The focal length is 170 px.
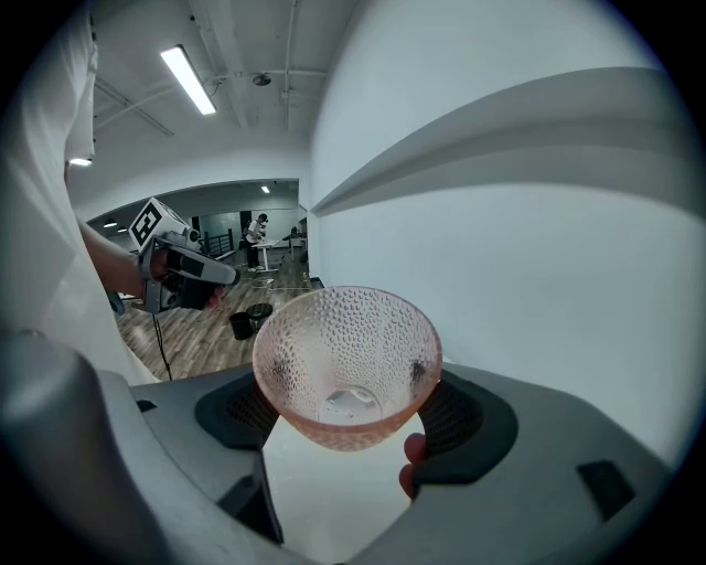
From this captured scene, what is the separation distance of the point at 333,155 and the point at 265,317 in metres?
1.86

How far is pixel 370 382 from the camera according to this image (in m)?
0.11

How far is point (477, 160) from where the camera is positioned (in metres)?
0.36

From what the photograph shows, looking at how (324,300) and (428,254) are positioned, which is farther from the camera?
(428,254)

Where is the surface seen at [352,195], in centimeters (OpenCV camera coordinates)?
(1.1, -71.6, 134.8)

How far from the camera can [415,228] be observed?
67.8cm

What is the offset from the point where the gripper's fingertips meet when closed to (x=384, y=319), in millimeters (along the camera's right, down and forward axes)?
(26, -30, -13)

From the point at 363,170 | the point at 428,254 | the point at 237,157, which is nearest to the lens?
the point at 428,254

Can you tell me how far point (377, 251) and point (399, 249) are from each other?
241mm

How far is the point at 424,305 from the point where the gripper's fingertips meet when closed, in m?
0.64

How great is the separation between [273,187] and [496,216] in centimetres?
654.4

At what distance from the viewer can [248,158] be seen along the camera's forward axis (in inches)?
97.08

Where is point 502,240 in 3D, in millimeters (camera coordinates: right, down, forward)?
(393, -103, 343)

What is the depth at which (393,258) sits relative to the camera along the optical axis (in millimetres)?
867

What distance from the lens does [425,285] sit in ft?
2.14

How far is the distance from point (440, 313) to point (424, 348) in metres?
0.59

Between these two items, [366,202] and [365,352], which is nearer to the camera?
[365,352]

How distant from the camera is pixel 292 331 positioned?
87mm

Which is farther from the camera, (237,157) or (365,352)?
(237,157)

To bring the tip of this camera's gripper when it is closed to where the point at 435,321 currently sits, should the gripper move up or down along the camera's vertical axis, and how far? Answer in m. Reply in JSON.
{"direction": "down", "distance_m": 0.112}

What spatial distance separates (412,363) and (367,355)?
3.1 cm

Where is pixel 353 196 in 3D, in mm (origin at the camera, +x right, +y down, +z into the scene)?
(20, -697, 1331)

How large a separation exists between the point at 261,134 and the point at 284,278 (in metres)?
3.10

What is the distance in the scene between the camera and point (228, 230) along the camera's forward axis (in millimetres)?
5030

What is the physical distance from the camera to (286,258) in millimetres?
5488

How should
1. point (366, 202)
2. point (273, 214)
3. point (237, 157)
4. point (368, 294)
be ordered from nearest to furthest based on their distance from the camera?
point (368, 294) → point (366, 202) → point (237, 157) → point (273, 214)

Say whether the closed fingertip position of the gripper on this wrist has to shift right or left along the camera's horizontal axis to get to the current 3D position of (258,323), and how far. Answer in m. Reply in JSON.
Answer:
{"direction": "left", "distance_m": 1.164}
